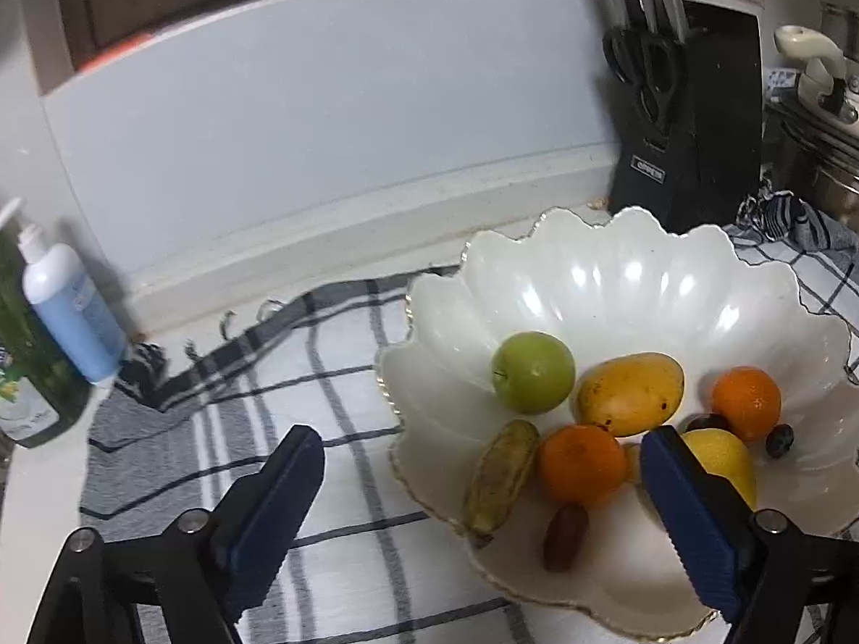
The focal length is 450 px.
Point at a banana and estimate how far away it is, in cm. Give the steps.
Pixel: (502, 475)
Opposite edges: (476, 467), (521, 493)
Size in pixels = sqrt((521 - 476)^2 + (493 - 467)^2) = 52 px
Real size ≈ 2.2 cm
Distance = focal length * real size / size in pixels = 450 * 2.2 / 52 = 19.0 cm
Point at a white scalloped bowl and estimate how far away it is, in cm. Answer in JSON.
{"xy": [632, 282], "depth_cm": 31.9}
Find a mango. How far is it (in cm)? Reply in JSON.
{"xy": [629, 394], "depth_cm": 23.2}
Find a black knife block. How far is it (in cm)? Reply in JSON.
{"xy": [686, 108], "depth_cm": 31.2}
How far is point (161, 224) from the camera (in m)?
0.309
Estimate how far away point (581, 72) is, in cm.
38.4
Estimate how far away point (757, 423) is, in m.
0.213
